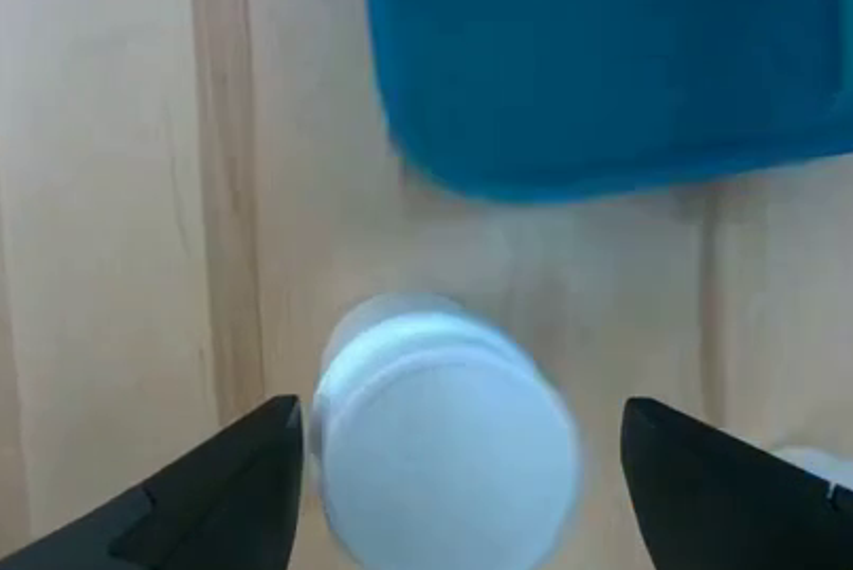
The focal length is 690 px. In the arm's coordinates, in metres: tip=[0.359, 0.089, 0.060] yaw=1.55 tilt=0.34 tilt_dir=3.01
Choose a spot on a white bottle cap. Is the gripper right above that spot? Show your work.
White bottle cap: at (443, 431)
Spot straight below the gripper: (467, 427)
Error right in the picture ≈ -0.006 m
Error up in the picture ≈ 0.003 m
Picture right, in the arm's axes = (cos(yaw), sin(yaw)) = (cos(1.55), sin(1.55)) = (0.021, 1.000)
Picture up, in the arm's axes = (-sin(yaw), cos(yaw)) = (-1.000, 0.021)
Move = error right × picture right + error up × picture up = -0.006 × (0.021, 1.000) + 0.003 × (-1.000, 0.021) = (-0.003, -0.006) m
Target = tip + move = (0.359, 0.089) + (-0.003, -0.006) = (0.356, 0.083) m
Length of the move = √((-0.003)² + (-0.006)²) = 0.007 m
Lined up (within 0.02 m)? 0.007 < 0.02, so yes
